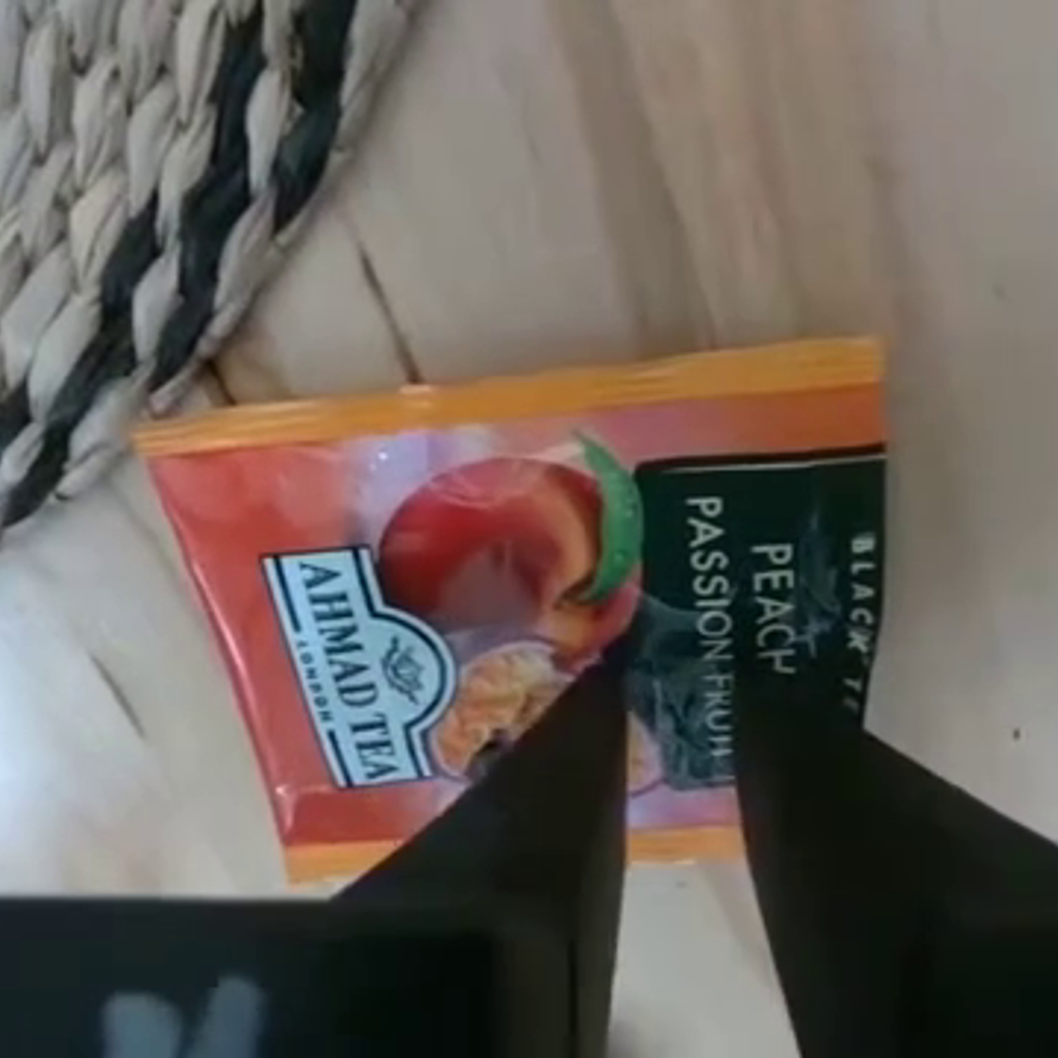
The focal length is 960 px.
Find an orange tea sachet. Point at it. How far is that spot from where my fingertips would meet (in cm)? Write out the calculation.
Where the fingertips would meet: pixel (679, 693), depth ≈ 10.9 cm
Orange tea sachet: pixel (439, 530), depth ≈ 8.9 cm
Forward = object depth - fingertip depth = 8.9 - 10.9 = -2.0 cm
Right of the fingertips ≈ -2.4 cm
Down from the fingertips ≈ -1.9 cm
Distance = √(forward² + right² + down²) = √((-2.0)² + (-2.4)² + (-1.9)²) = 3.7 cm
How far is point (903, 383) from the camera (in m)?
0.086
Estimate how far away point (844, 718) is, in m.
0.091
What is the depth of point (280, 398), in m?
0.095
